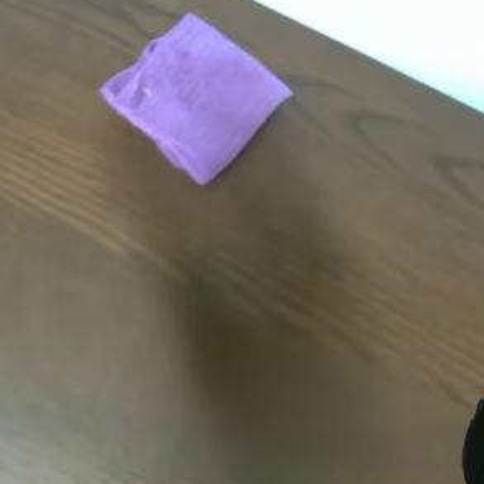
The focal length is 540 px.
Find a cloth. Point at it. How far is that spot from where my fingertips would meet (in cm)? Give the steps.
Where the fingertips would meet: at (210, 423), depth ≈ 9.5 cm
Cloth: at (199, 93), depth ≈ 49.3 cm
Forward = object depth − fingertip depth = 49.3 − 9.5 = 39.8 cm
Right of the fingertips ≈ -1.5 cm
Down from the fingertips ≈ -16.3 cm
Straight-line distance = √(forward² + right² + down²) = √(39.8² + (-1.5)² + (-16.3)²) = 43.0 cm
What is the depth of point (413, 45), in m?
0.61
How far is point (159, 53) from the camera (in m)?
0.47
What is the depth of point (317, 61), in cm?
60.2
